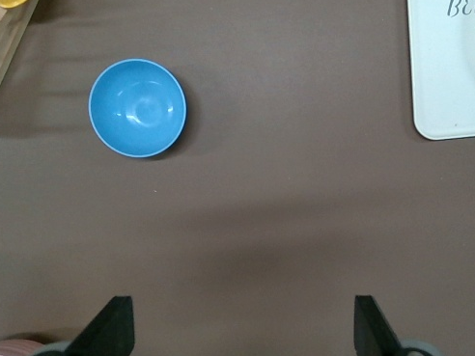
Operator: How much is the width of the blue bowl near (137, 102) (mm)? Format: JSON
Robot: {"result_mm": 131}
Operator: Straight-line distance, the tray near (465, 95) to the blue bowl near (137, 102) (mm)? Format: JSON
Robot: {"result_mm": 490}
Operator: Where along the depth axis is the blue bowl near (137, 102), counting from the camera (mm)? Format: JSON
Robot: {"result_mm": 550}
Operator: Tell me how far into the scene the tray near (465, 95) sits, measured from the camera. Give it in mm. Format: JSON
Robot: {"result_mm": 559}
